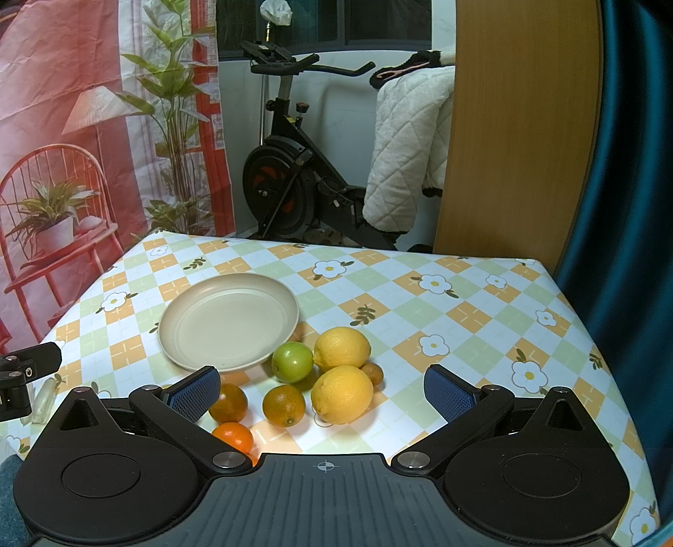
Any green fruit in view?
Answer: yes
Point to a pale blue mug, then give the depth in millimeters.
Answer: I don't see any pale blue mug in this image.
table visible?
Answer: yes
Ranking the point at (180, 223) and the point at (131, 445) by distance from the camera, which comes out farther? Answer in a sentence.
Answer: The point at (180, 223) is the more distant one.
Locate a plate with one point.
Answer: (229, 322)
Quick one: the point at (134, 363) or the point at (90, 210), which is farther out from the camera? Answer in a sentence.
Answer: The point at (90, 210) is the more distant one.
